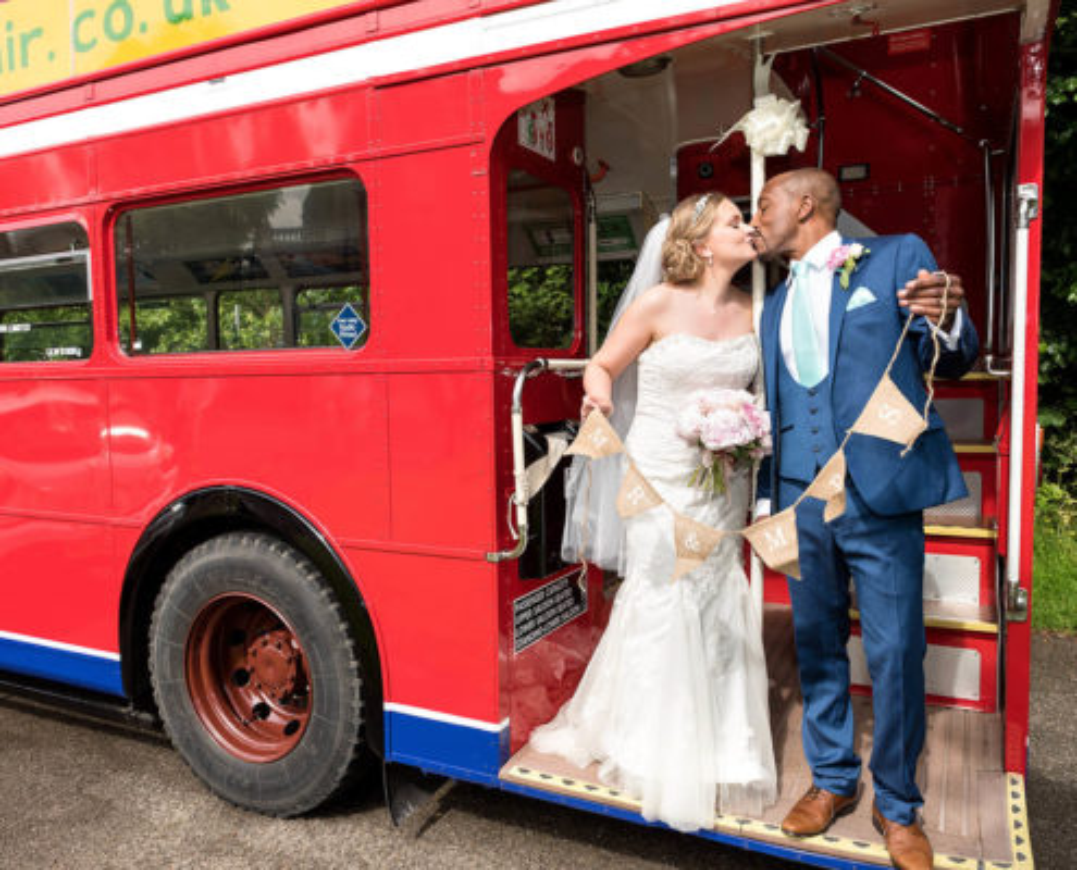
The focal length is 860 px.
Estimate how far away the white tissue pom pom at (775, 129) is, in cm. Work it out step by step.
Opposite edges: (733, 127), (808, 127)
True size: about 21.0 cm
Apparent size = 808 - 733 = 75 px
Distance from the camera = focal length * true size / apparent size = 860 * 21.0 / 75 = 240.8 cm
